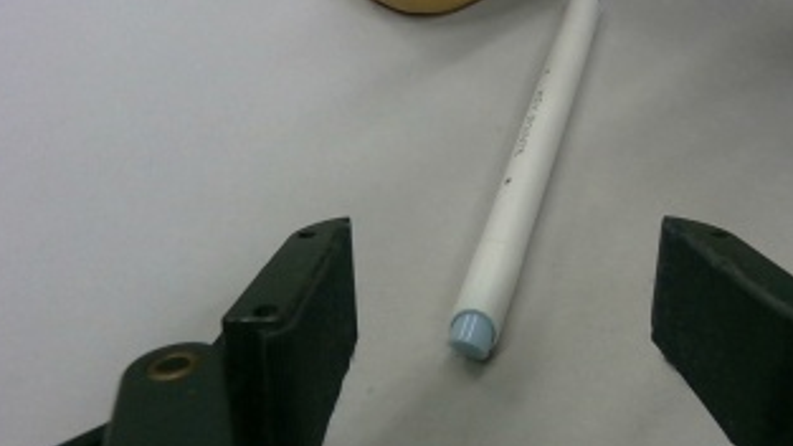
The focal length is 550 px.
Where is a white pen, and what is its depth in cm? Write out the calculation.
Position in the image: (530, 163)
Opposite edges: (507, 167), (548, 180)
Span in the image = √((548 − 507)² + (180 − 167)²) = 43 px
True span ≈ 1.3 cm
Distance from the camera = focal length × true span / span in the image = 550 × 1.3 / 43 = 16.6 cm
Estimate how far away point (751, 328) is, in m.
0.075
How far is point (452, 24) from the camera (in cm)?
20.8
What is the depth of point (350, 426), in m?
0.127
